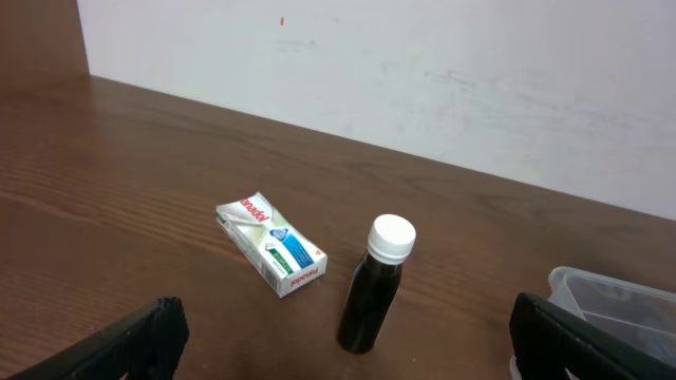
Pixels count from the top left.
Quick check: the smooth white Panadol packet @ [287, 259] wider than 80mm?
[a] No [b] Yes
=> [a]
